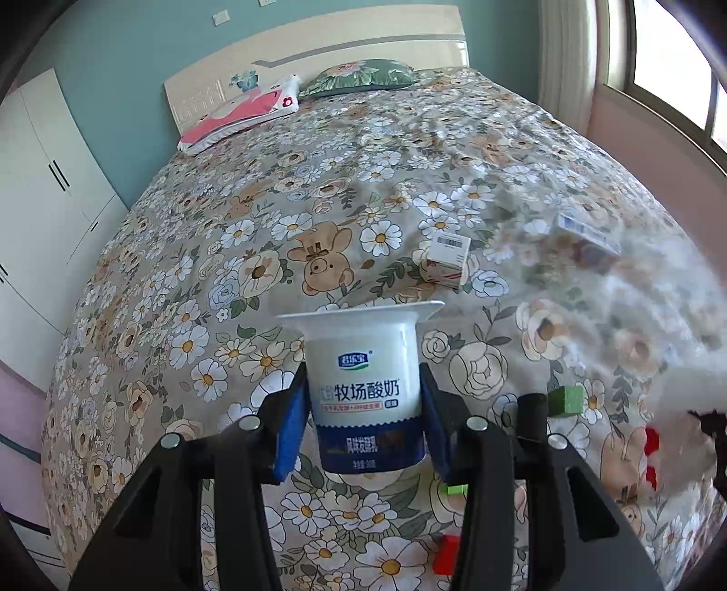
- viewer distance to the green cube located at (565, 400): 0.213m
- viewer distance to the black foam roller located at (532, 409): 0.217m
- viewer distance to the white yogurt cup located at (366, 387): 0.092m
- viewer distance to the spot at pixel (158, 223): 0.690m
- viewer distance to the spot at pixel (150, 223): 0.713m
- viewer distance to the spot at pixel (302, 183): 0.587m
